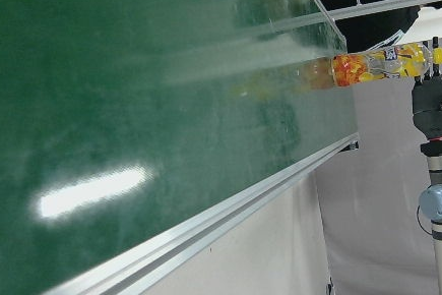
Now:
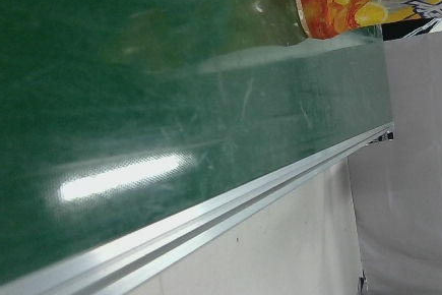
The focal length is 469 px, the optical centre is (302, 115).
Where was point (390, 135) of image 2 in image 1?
[356, 145]
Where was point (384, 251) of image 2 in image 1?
[351, 258]
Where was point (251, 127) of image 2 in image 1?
[232, 147]
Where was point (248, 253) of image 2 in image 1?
[221, 263]
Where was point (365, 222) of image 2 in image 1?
[332, 229]
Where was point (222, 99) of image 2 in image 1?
[208, 124]
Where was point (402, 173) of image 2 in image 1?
[368, 181]
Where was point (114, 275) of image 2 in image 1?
[129, 280]
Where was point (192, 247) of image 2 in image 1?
[187, 256]
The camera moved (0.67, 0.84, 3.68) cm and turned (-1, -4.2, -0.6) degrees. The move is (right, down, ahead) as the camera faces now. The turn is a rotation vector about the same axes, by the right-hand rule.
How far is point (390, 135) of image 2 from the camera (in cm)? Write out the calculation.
Same point in image 1: (356, 145)
Lens distortion: small
With the camera's turn undone = (356, 145) rotated by (1, 4.2, 0.6) degrees = (391, 138)
Disparity in y = 138 − 135 = 3 px, too small to triangulate
Depth by eye ≈ 131.1 cm
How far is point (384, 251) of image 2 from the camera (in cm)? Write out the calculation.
Same point in image 1: (351, 258)
Lens distortion: small
With the camera's turn undone = (351, 258) rotated by (1, 4.2, 0.6) degrees = (384, 251)
Disparity in x = 384 − 384 = 0 px, too small to triangulate
Depth by eye ≈ 161.2 cm
